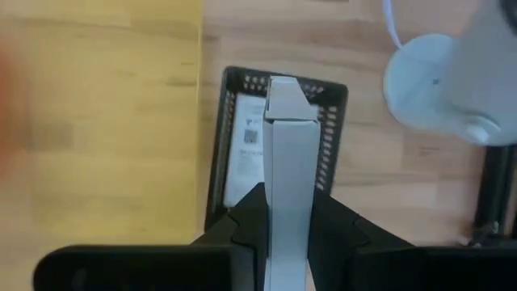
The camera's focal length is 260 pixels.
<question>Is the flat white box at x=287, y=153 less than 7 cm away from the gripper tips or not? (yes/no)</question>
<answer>Yes.</answer>
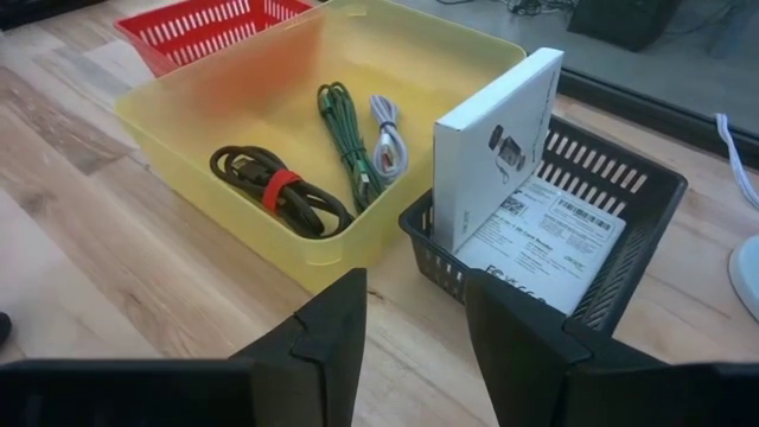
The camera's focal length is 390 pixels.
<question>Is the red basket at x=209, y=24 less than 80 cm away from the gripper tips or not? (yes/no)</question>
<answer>Yes.</answer>
